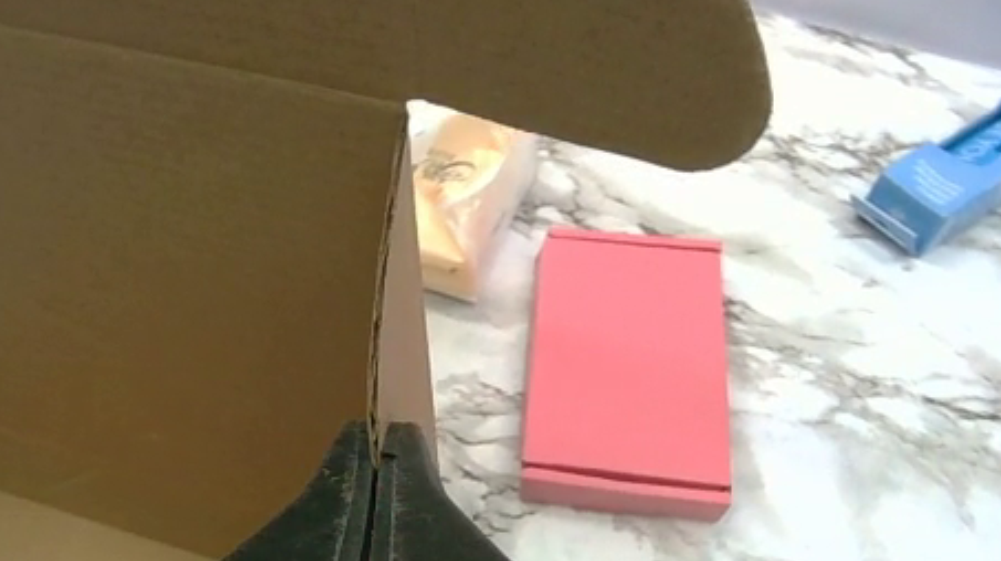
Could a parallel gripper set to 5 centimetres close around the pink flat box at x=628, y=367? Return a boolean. False
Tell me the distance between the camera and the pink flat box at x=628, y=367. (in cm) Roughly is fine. 36 centimetres.
